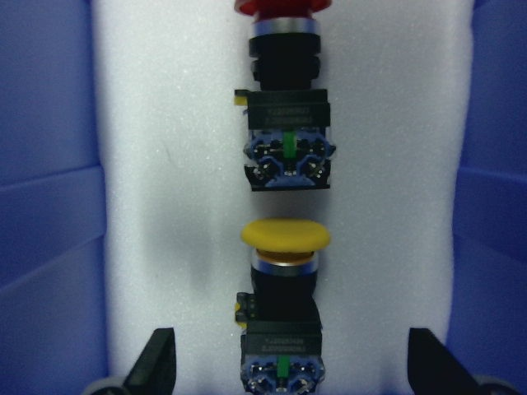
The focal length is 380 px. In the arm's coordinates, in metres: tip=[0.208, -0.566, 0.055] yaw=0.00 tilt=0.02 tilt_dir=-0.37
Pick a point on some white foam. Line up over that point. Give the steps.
White foam: pixel (173, 59)
Where the gripper would land: (295, 334)
Offset right in the picture ~ -0.052 m
Offset up in the picture ~ 0.120 m
Picture right, in the arm's axes = (cos(yaw), sin(yaw)) = (cos(0.00), sin(0.00)) = (1.000, 0.000)
Picture up, in the arm's axes = (-sin(yaw), cos(yaw)) = (0.000, 1.000)
Move = offset right * picture right + offset up * picture up = -0.052 * (1.000, 0.000) + 0.120 * (0.000, 1.000) = (-0.052, 0.120) m
Target = tip + move = (0.208, -0.566) + (-0.052, 0.120) = (0.156, -0.446) m
Distance to move = sqrt((-0.052)**2 + 0.120**2) = 0.131 m
Lined up before the move (within 0.02 m)? 0.131 >= 0.02, so no
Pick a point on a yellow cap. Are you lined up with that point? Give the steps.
Yellow cap: pixel (275, 234)
Where the gripper would land: (295, 334)
Offset right in the picture ~ -0.007 m
Offset up in the picture ~ 0.042 m
Picture right, in the arm's axes = (cos(yaw), sin(yaw)) = (cos(0.00), sin(0.00)) = (1.000, 0.000)
Picture up, in the arm's axes = (-sin(yaw), cos(yaw)) = (0.000, 1.000)
Move = offset right * picture right + offset up * picture up = -0.007 * (1.000, 0.000) + 0.042 * (0.000, 1.000) = (-0.007, 0.042) m
Target = tip + move = (0.208, -0.566) + (-0.007, 0.042) = (0.201, -0.524) m
Distance to move = sqrt((-0.007)**2 + 0.042**2) = 0.043 m
Lined up (within 0.02 m)? 0.043 >= 0.02, so no
